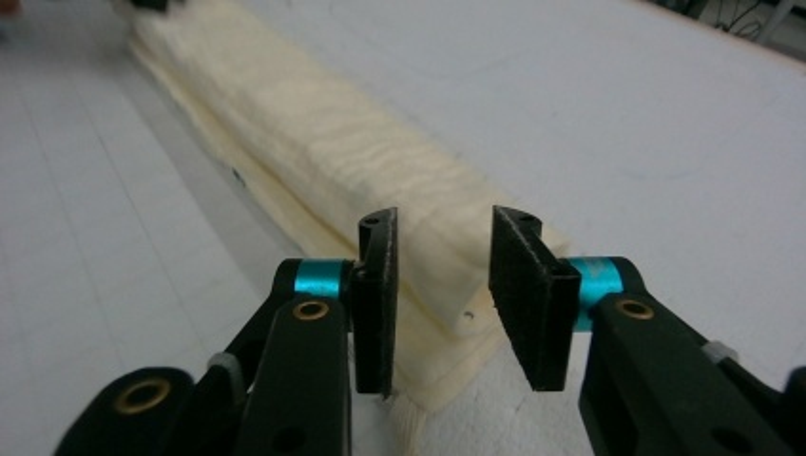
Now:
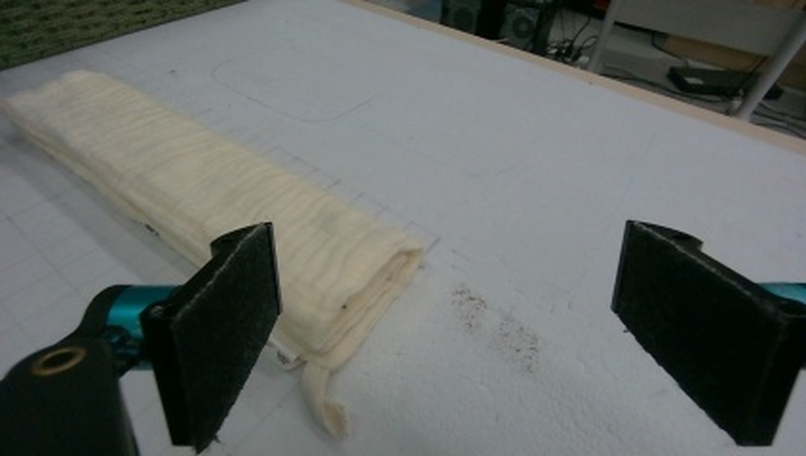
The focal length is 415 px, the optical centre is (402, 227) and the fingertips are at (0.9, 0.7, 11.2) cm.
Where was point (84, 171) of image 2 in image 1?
[182, 95]
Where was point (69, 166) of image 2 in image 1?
[168, 88]
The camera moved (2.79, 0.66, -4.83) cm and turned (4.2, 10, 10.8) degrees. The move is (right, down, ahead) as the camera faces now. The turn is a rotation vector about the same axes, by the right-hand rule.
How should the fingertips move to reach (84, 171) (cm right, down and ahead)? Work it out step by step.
In image 1: (182, 95)
Lens distortion: small, but the shift is too small to rely on once the turn is undone
Estimated depth ≈ 24.5 cm
Right of the camera ≈ -19.0 cm
Down from the camera ≈ -3.3 cm
Offset = (right, down, depth) − fingertips = (-19.0, -3.3, 24.5) − (0.9, 0.7, 11.2) = (-19.9, -4.0, 13.3) cm
Is that point where the fingertips would close? no
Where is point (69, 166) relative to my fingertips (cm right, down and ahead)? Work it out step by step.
In image 1: (168, 88)
Lens distortion: small, but the shift is too small to rely on once the turn is undone
Estimated depth ≈ 25.5 cm
Right of the camera ≈ -20.7 cm
Down from the camera ≈ -3.8 cm
Offset = (right, down, depth) − fingertips = (-20.7, -3.8, 25.5) − (0.9, 0.7, 11.2) = (-21.6, -4.5, 14.3) cm
Is that point where the fingertips would close? no
